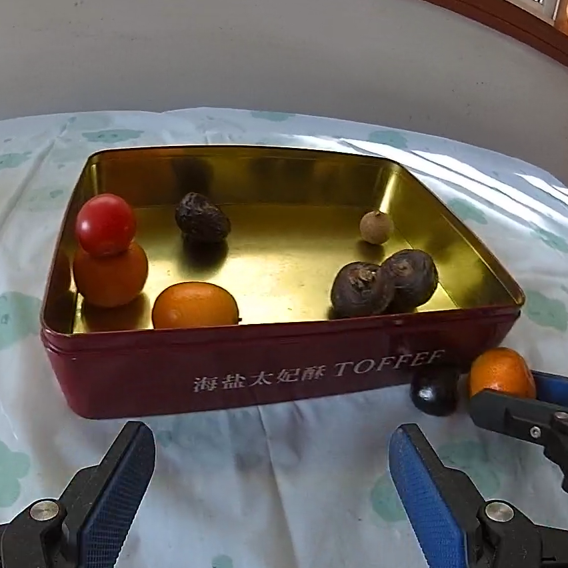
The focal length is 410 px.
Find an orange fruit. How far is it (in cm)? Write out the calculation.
Position in the image: (185, 305)
Opposite edges: (153, 305), (236, 303)
Apparent span = √((236 − 153)² + (305 − 303)²) = 83 px
Real span ≈ 3.8 cm
Distance = focal length × real span ÷ apparent span = 410 × 3.8 ÷ 83 = 18.8 cm
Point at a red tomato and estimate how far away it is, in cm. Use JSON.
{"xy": [107, 218], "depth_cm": 17.8}
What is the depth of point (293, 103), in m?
0.60
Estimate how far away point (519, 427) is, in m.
0.15
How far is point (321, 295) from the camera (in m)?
0.24
